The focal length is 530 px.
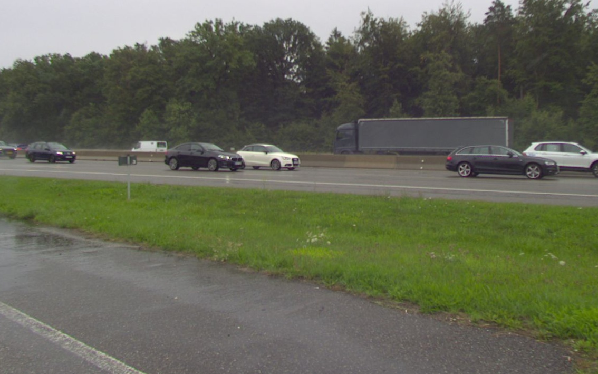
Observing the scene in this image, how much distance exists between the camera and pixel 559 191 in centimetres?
1464

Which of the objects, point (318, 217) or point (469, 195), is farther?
point (469, 195)

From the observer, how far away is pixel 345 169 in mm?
33740

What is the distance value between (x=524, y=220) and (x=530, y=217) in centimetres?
23

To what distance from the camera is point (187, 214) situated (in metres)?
12.0

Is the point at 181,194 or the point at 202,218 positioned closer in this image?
the point at 202,218

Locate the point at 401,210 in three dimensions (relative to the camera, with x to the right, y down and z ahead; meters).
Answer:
(2.03, 0.44, 10.41)

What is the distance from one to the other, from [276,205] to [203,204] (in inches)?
81.0

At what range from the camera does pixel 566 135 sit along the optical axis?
68.9 meters

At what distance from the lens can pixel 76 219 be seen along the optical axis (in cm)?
1044

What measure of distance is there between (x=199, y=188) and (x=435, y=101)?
6797 centimetres

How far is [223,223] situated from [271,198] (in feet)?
9.83

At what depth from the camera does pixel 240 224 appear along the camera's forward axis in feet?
34.0

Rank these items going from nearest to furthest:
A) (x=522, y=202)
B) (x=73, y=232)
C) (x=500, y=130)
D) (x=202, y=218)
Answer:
(x=73, y=232) < (x=522, y=202) < (x=202, y=218) < (x=500, y=130)

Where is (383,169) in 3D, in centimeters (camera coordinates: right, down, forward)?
(521, -110, 3232)

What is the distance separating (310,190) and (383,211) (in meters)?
3.95

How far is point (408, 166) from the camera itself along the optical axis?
31.5m

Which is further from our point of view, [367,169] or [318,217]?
[367,169]

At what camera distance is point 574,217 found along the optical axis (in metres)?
9.16

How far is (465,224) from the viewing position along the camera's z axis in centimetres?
923

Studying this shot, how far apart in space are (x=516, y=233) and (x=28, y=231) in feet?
31.2

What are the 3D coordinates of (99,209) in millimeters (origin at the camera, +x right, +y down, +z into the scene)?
(-4430, 477, 11961)

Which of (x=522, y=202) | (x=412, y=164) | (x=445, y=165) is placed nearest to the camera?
(x=522, y=202)
